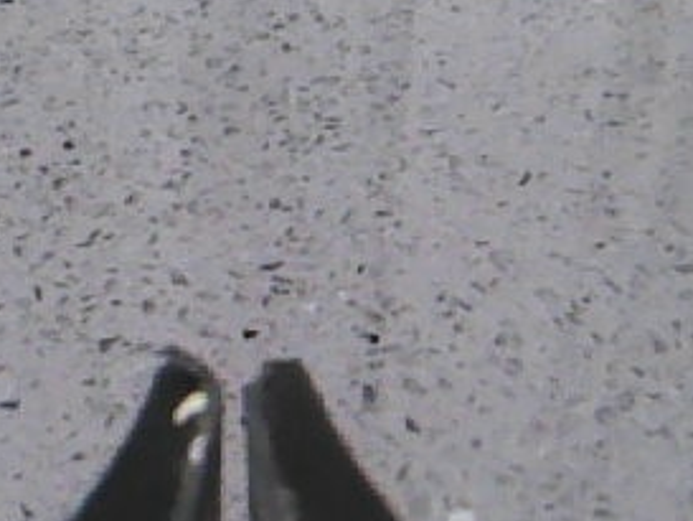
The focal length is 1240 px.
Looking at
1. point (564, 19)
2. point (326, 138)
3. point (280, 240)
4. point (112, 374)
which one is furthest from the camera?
point (564, 19)

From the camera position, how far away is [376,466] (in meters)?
0.173

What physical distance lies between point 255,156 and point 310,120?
1.5 centimetres

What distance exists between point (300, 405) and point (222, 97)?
5.37 inches

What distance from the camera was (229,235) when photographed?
20.4cm

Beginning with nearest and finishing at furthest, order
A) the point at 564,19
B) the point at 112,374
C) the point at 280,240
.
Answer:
the point at 112,374, the point at 280,240, the point at 564,19

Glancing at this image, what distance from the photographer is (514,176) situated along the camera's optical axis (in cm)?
21.9

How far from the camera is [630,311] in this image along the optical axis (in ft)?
0.648

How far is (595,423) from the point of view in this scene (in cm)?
18.1

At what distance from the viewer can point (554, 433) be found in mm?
179

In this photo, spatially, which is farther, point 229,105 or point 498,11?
point 498,11

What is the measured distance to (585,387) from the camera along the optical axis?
7.31 inches

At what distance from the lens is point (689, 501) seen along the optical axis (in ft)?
0.567

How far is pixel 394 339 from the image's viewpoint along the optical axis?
0.623 feet

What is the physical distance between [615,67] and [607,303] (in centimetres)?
6.6

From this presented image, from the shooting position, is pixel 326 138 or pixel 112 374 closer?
pixel 112 374

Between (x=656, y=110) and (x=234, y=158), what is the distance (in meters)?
0.080

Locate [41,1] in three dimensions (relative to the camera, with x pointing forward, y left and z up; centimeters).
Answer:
(25.2, 6.4, 5.4)

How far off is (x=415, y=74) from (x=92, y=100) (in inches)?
2.45

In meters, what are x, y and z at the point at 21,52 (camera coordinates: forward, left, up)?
(0.239, 0.064, 0.041)

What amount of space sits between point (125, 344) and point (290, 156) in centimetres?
5.2

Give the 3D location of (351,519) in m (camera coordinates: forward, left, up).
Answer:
(0.087, 0.000, -0.017)

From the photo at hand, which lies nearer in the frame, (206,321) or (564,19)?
(206,321)
